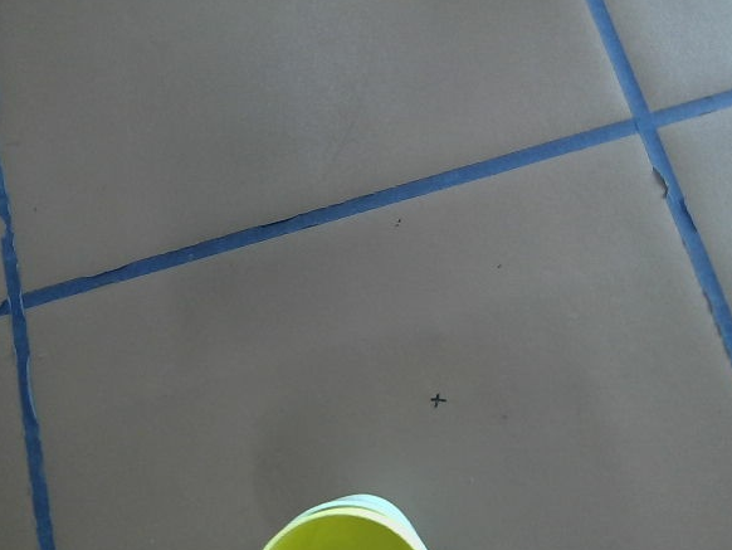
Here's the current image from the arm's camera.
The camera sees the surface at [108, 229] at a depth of 36.1 cm.
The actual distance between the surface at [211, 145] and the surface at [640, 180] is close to 26.1 cm.
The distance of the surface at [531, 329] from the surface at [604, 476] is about 8.6 cm.
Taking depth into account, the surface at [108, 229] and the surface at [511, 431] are 26.9 cm apart.
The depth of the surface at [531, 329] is 33.0 cm.
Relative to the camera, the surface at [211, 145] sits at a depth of 36.7 cm.
